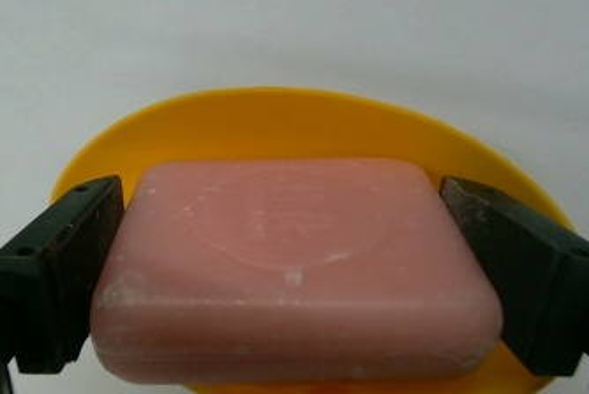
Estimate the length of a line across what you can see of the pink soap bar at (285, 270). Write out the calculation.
Actual size ≈ 7.0 cm
Edges: (103, 273), (479, 267)
Size in the image = √((479 − 103)² + (273 − 267)²) = 376 px
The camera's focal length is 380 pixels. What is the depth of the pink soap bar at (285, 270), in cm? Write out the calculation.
Distance from the camera = focal length × actual size / size in the image = 380 × 7.0 / 376 = 7.1 cm
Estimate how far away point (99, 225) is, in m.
0.080
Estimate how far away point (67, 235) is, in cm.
6.9
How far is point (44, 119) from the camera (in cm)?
18.7
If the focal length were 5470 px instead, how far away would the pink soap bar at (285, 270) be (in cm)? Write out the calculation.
Distance from the camera = focal length × actual size / size in the image = 5470 × 7.0 / 376 = 101.8 cm
